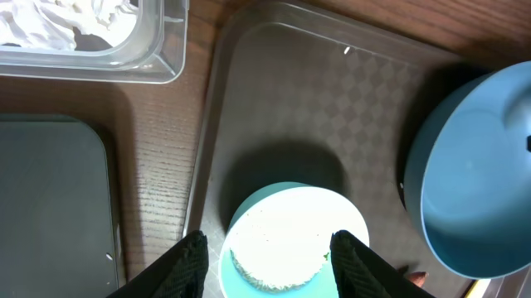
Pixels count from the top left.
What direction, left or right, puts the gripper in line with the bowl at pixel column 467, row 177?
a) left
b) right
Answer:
b)
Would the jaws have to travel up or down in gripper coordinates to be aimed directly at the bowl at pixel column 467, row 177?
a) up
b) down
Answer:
b)
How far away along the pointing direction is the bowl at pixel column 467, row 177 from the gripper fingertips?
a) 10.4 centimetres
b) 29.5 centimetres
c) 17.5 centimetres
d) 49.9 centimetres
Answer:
c)
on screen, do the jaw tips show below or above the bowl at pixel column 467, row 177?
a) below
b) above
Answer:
a)
